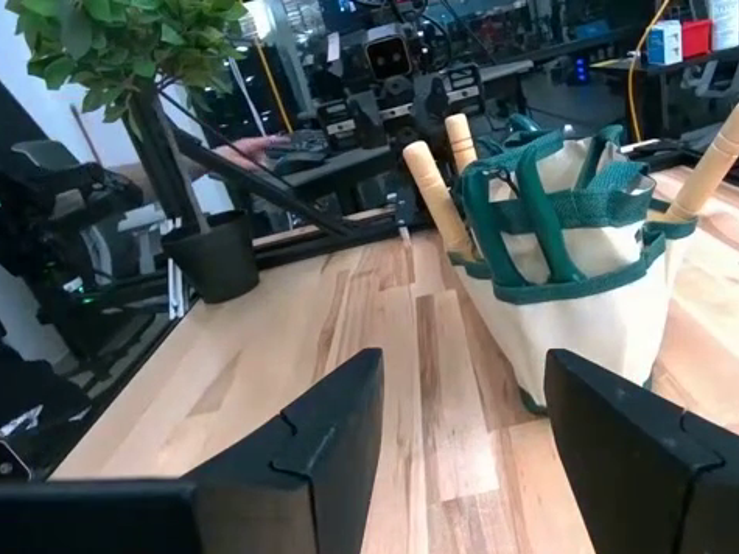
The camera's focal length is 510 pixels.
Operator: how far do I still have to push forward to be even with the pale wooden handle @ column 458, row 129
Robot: 0.312 m along the approach axis.
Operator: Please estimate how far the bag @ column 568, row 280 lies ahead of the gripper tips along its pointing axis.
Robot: The bag @ column 568, row 280: 0.162 m.
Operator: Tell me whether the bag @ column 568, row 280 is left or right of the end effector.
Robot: Pretty sure it's right.
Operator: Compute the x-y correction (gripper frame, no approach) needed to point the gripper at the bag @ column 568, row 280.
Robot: The gripper should go 0.068 m to the right and 0.042 m down.
